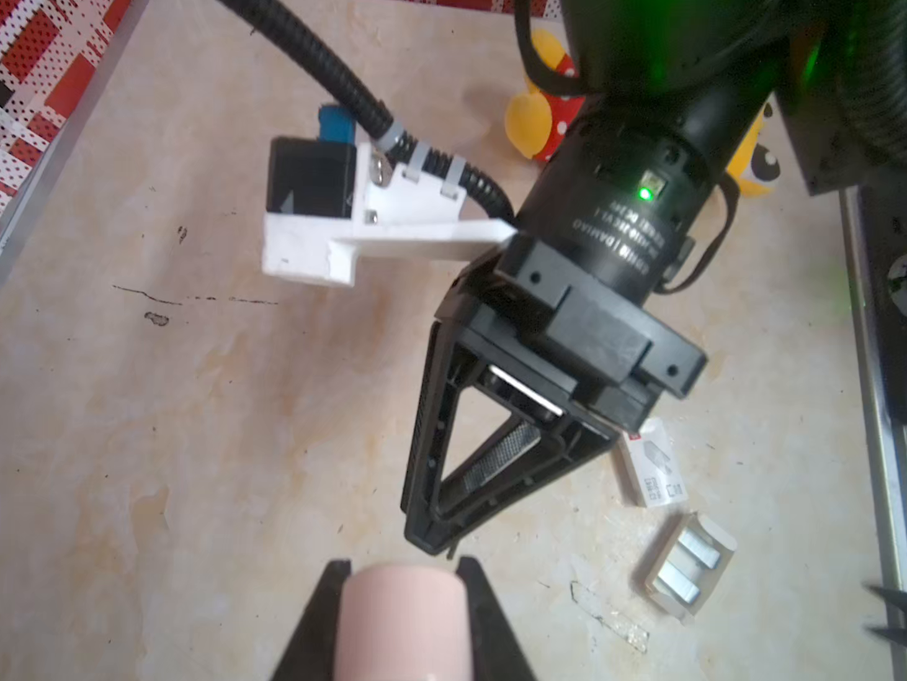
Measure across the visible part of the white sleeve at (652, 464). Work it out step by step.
Real size ≈ 3.6 cm
Edge pixels: (625, 474), (676, 457)
Apparent size = sqrt((676 - 625)^2 + (474 - 457)^2) = 54 px
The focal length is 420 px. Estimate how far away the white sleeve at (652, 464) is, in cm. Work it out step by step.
Distance from the camera = focal length * real size / apparent size = 420 * 3.6 / 54 = 28.0 cm
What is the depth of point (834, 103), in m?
0.125
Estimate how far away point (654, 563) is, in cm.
29.0
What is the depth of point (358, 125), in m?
0.154
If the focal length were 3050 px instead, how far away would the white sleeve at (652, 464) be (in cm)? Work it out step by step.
Distance from the camera = focal length * real size / apparent size = 3050 * 3.6 / 54 = 203.3 cm
